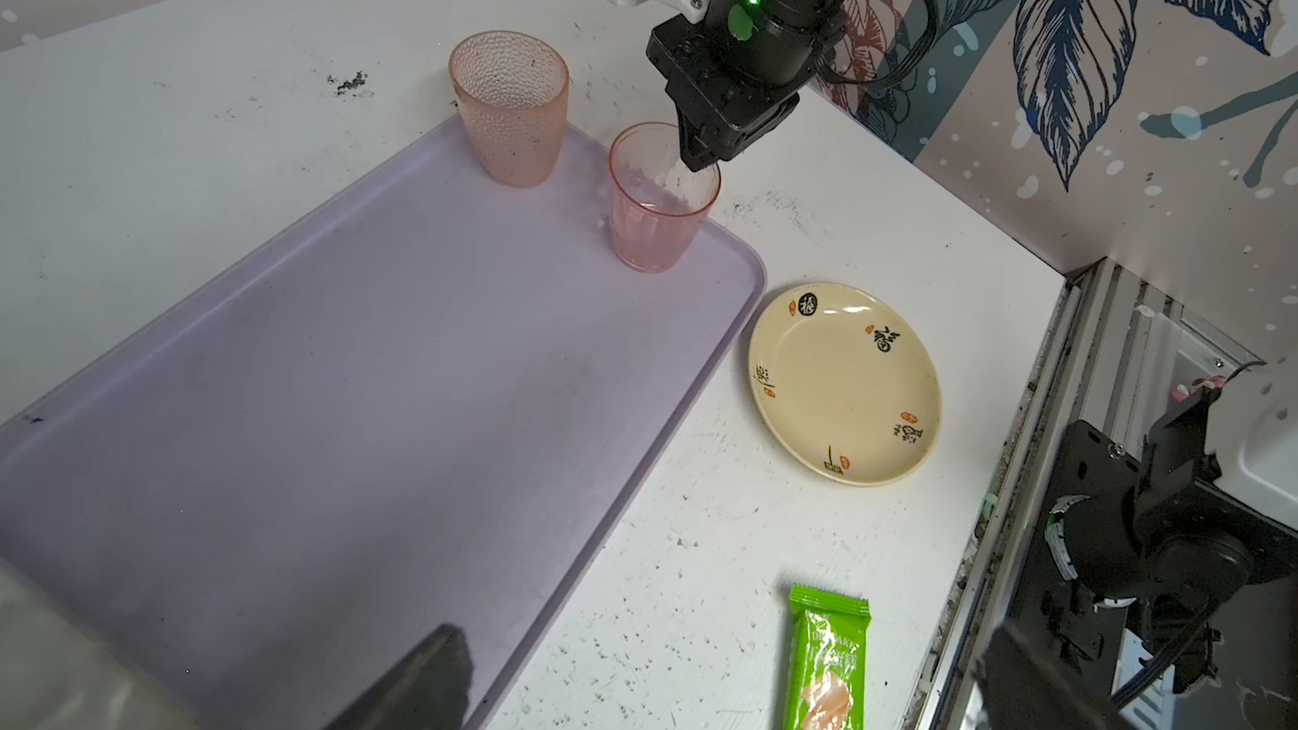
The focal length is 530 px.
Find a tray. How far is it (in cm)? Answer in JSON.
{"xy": [365, 409], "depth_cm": 30.9}
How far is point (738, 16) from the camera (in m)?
0.254
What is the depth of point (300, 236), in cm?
34.0
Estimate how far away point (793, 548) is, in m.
0.338
